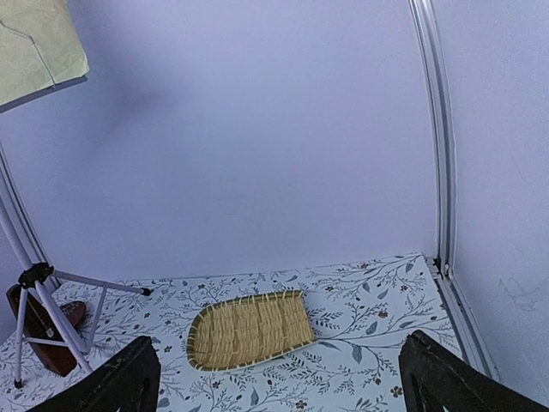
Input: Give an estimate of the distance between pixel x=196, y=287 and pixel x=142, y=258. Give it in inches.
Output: 7.0 inches.
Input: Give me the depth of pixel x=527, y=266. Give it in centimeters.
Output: 24.6 centimeters.
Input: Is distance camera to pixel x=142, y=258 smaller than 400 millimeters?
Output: No.
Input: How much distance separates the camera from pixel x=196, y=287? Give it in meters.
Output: 0.649 meters.
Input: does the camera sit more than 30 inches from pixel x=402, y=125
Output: No.
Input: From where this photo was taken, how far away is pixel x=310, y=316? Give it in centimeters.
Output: 48.5 centimeters.
